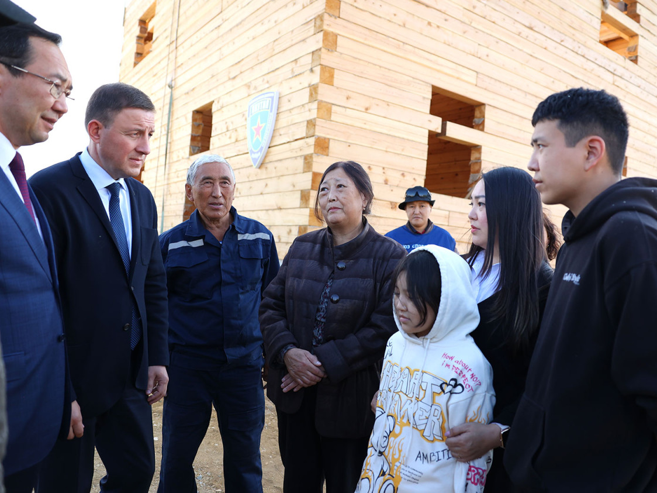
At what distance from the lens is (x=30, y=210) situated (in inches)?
69.4

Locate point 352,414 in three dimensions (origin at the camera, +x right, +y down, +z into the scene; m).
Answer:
(0.13, 0.88, 2.41)

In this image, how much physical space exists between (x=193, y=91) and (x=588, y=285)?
8914 mm

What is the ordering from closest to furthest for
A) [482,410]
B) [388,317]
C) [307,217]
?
1. [482,410]
2. [388,317]
3. [307,217]

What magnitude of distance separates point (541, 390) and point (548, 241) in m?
1.25

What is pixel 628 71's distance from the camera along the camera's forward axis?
29.7 ft

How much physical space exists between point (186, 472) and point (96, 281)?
1455mm

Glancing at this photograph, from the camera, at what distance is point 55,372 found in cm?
172

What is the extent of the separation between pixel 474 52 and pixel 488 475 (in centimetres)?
653

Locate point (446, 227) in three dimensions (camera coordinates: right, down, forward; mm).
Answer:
(1765, -279, 6790)

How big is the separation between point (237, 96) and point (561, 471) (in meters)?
7.07

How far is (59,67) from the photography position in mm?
1828

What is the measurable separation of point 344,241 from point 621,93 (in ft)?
29.4

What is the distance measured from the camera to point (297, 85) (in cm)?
589

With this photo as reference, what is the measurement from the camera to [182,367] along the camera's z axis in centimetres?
296

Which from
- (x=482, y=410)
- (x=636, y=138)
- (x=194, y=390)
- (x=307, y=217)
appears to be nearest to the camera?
(x=482, y=410)

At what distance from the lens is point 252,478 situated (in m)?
2.91

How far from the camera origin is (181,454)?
289 centimetres

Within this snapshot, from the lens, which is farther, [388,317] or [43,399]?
[388,317]

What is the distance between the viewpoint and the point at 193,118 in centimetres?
897

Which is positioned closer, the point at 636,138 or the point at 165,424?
the point at 165,424

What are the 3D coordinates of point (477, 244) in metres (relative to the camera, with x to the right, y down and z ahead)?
(0.74, -0.01, 2.25)

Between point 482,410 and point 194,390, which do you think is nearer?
point 482,410
